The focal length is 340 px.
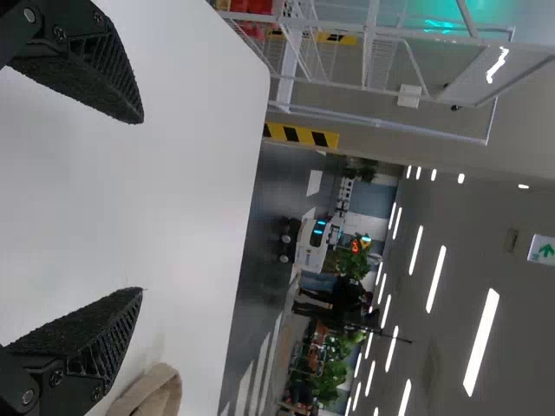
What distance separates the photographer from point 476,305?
4.215 m

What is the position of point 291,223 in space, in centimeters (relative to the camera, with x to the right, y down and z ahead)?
(23.0, 28.6, 528.0)

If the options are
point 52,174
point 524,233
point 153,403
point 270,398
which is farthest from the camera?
point 270,398

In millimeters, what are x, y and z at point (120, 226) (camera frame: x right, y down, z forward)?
(-134, 19, 289)

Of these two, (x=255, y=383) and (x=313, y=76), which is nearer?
(x=313, y=76)

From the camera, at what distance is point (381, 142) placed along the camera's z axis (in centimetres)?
206.4

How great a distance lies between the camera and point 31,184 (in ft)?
0.665

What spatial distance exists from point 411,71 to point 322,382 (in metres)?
8.754

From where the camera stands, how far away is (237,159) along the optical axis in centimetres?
52.3

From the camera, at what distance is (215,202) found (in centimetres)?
47.5

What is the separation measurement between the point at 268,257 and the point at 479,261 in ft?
9.105

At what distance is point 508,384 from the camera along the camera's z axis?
3.126 m

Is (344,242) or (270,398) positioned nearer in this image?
(270,398)

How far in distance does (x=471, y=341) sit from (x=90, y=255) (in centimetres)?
487.7

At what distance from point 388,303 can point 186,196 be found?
934.8 cm

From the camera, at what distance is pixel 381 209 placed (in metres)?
11.347

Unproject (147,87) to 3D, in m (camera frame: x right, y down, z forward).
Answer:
(-0.110, -0.100, 0.288)

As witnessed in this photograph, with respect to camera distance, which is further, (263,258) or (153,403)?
(263,258)

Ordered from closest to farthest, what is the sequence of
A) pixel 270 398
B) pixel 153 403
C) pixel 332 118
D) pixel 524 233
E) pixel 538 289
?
pixel 153 403, pixel 332 118, pixel 538 289, pixel 524 233, pixel 270 398

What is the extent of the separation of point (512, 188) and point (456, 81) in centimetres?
336.8

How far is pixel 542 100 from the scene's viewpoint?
71.72 inches

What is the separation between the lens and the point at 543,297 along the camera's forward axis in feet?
9.534

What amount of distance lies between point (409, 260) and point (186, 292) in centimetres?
838.3
